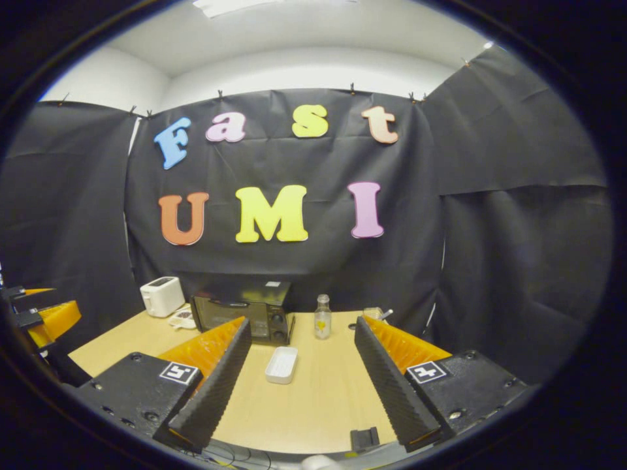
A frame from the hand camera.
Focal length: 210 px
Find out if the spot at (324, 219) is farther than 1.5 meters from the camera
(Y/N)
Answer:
N
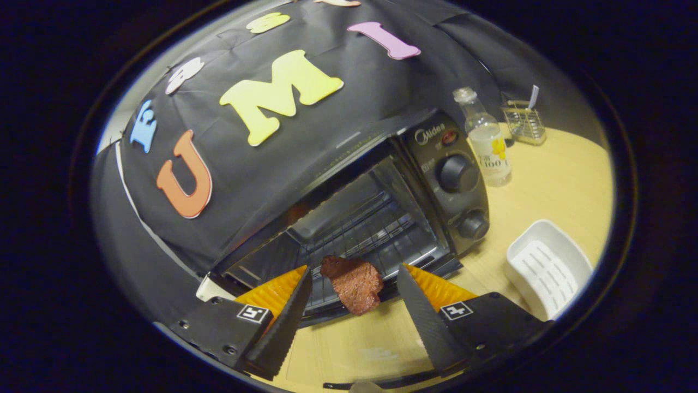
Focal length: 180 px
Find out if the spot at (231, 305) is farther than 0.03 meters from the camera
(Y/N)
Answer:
Y
